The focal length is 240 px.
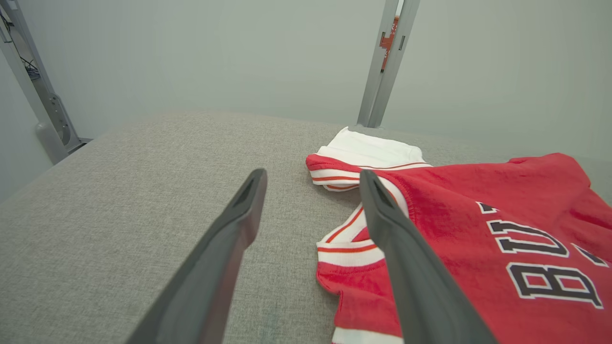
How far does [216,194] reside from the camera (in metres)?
0.234

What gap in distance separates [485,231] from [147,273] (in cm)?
26.3

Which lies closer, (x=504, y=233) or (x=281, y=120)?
(x=504, y=233)

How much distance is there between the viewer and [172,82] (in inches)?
26.63

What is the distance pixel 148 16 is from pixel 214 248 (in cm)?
75.3

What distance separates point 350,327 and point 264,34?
25.38 inches

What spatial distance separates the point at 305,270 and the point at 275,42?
59.1 centimetres

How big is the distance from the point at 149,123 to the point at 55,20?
0.584m

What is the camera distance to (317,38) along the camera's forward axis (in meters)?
0.599

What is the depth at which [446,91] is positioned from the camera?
2.166 feet

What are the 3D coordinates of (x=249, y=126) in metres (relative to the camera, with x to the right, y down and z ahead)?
(-0.089, -0.059, 0.370)

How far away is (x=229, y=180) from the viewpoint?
253mm

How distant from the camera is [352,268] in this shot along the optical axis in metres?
0.174

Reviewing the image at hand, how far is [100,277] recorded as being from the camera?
0.160 m

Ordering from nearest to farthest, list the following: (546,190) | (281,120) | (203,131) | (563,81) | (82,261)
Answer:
(82,261)
(546,190)
(203,131)
(281,120)
(563,81)

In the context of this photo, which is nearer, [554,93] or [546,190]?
[546,190]

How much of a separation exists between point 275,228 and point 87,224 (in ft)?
0.540

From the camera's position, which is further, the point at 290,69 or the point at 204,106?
the point at 204,106

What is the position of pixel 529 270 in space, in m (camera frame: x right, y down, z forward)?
(0.164, 0.079, 0.163)

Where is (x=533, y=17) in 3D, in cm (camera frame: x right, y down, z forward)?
(56.7, -36.6, 54.5)

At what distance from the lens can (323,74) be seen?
2.127 feet

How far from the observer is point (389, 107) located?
2.290 ft

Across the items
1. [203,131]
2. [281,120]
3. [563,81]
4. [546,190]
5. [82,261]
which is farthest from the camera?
[563,81]
